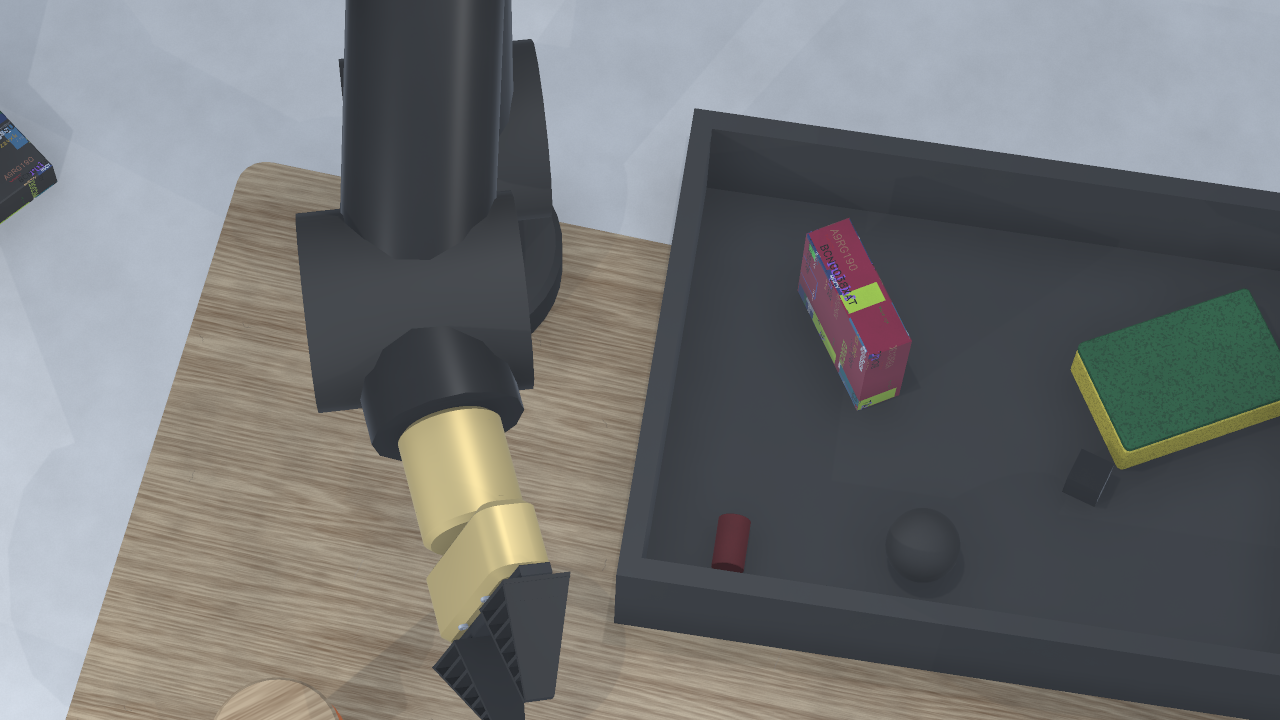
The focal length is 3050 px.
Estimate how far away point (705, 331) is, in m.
1.823
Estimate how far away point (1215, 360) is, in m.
1.786
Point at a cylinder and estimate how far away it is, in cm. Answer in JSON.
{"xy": [731, 543], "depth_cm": 174.5}
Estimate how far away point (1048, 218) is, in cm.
183.5
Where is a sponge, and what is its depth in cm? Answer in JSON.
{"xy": [1180, 378], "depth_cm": 178.0}
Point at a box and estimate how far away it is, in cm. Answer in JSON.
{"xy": [853, 314], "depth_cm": 174.7}
